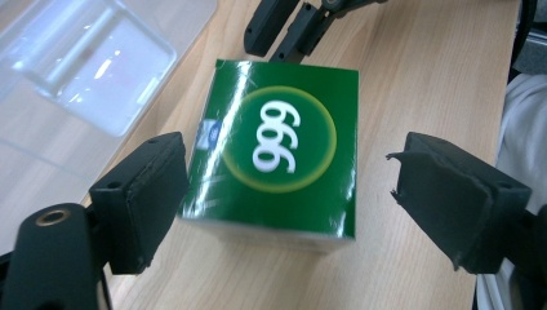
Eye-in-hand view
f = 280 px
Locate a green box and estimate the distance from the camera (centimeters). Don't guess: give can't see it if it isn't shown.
x=278, y=151, 12.8 cm
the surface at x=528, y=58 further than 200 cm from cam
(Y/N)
N.
